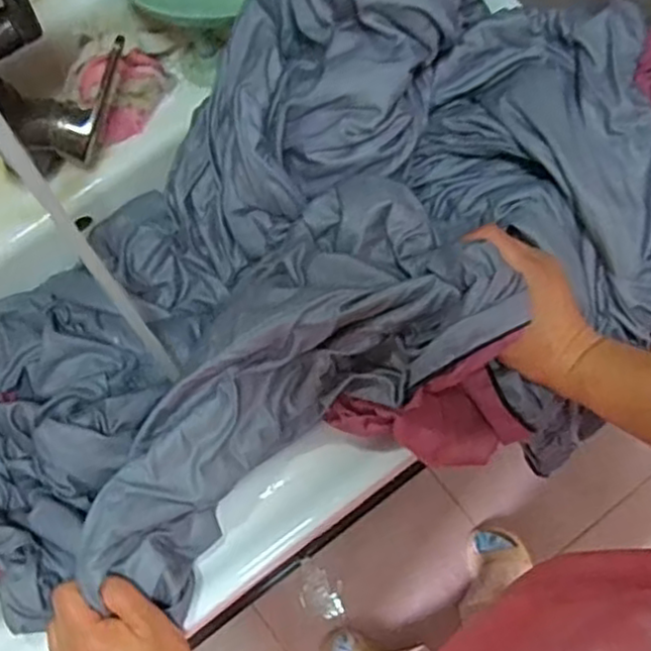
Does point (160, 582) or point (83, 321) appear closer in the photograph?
point (160, 582)

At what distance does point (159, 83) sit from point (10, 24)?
0.16 meters

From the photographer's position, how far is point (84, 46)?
0.61 meters

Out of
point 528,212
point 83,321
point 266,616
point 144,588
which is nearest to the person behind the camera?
point 144,588

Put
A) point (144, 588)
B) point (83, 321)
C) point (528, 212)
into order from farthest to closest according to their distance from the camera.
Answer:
point (83, 321) → point (528, 212) → point (144, 588)

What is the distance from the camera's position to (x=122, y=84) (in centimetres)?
60.5

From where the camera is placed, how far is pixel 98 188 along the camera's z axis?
0.63 metres

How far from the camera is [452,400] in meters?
0.48

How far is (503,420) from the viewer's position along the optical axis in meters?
0.48

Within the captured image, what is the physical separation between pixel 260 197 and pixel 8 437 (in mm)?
276

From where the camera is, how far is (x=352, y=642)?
116.9 centimetres

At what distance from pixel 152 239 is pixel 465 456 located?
1.035 ft

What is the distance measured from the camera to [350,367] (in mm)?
491

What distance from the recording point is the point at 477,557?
1.20 meters

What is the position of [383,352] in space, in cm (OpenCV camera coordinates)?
(3.8, 2.0, 48.5)

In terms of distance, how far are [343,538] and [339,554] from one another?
0.094ft

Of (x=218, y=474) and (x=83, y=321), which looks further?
(x=83, y=321)

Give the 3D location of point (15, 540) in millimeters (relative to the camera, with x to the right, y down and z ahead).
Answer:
(-222, 155, 499)

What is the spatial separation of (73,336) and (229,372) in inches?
6.30

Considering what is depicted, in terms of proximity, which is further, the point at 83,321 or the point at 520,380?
the point at 83,321

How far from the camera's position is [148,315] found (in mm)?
608

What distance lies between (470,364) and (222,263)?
0.808 feet

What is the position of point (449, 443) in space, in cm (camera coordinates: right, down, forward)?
(8.2, 8.0, 47.9)
